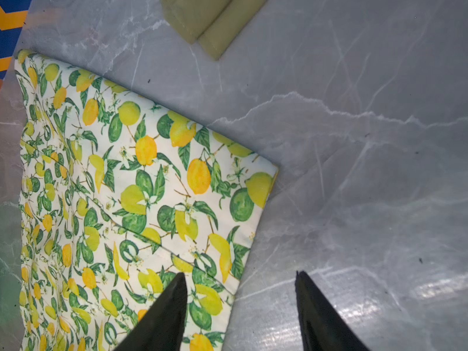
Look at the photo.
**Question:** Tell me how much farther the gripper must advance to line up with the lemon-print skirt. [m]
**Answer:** 0.077 metres or so.

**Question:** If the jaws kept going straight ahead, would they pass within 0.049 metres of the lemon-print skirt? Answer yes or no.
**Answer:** no

